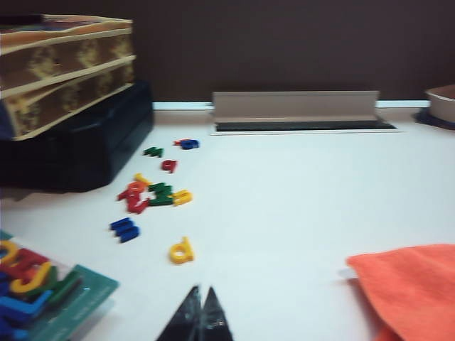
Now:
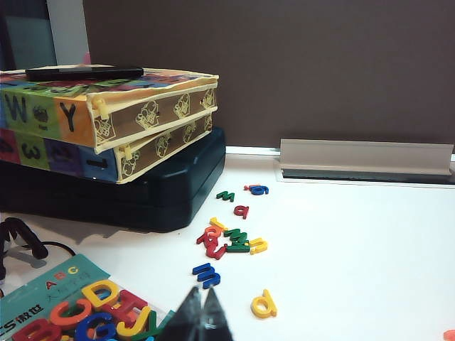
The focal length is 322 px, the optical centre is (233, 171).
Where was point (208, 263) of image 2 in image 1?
[127, 218]
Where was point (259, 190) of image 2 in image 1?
[190, 144]
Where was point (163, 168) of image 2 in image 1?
[72, 122]
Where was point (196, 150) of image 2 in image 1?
[112, 103]
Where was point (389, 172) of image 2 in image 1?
[318, 121]
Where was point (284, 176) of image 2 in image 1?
[217, 130]
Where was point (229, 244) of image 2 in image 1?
[153, 197]
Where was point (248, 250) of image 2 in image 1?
[171, 202]
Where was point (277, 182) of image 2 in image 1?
[209, 136]
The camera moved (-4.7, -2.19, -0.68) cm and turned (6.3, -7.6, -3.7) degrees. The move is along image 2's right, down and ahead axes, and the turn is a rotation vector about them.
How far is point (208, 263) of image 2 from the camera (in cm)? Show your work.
Same point in image 1: (127, 218)
Lens distortion: small
Without the rotation = (127, 218) rotated by (-6.3, 7.6, 3.7) degrees = (167, 247)
Disparity in x = 167 - 208 = -41 px
Pixels from centre = 167 - 233 = -66 px
Depth = (focal length × move right - pixels from centre × move ahead) / disparity = (322 × (-4.7) - (-66) × (-0.68)) / (-41) = (-1513.4 - 44.88) / (-41) = -1558.28 / (-41) = 38.0 cm
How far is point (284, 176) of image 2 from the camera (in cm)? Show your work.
Same point in image 1: (217, 130)
Lens distortion: small
Without the rotation = (217, 130) rotated by (-6.3, 7.6, 3.7) degrees = (261, 166)
Disparity in x = 261 - 284 = -23 px
Pixels from centre = 261 - 233 = 28 px
Depth = (focal length × move right - pixels from centre × move ahead) / disparity = (322 × (-4.7) - 28 × (-0.68)) / (-23) = (-1513.4 - (-19.04)) / (-23) = -1494.36 / (-23) = 65.0 cm
